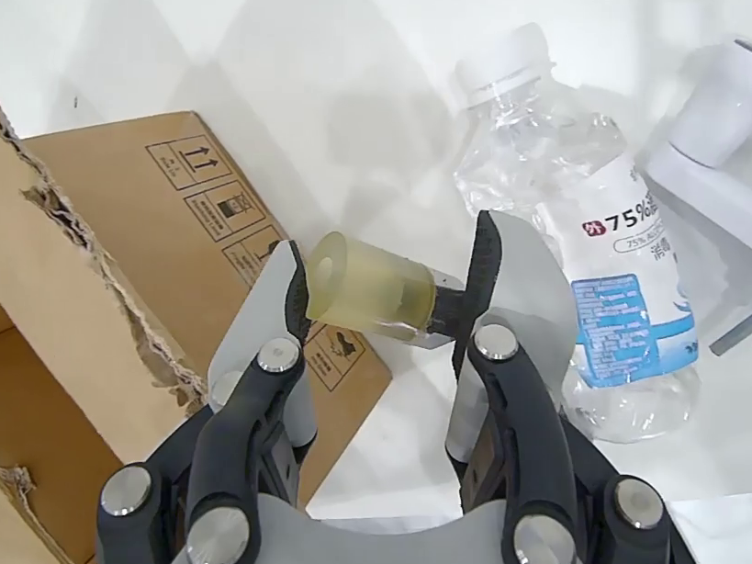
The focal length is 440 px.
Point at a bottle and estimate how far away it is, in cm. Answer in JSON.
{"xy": [545, 162], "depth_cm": 17.1}
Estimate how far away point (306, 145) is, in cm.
27.3
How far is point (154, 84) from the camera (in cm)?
31.1
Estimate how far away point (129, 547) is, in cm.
6.4
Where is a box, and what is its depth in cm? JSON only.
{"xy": [56, 289], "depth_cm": 14.9}
